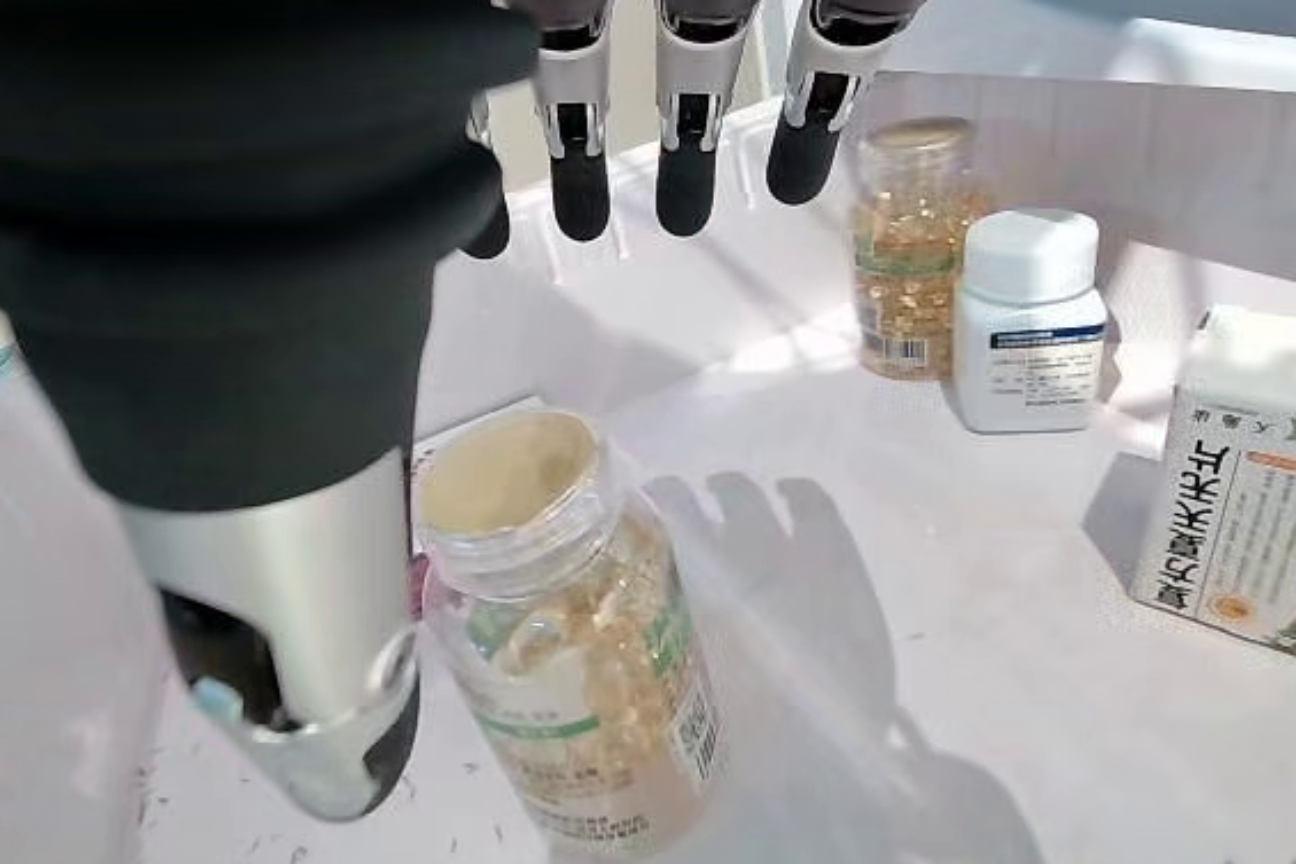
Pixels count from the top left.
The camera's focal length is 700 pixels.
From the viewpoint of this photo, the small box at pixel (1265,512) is 15.3 cm away.
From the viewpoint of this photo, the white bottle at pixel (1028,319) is 22.7 cm away.
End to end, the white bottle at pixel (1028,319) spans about 7.6 cm.
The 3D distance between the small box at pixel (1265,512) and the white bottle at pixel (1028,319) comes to 8.9 cm.
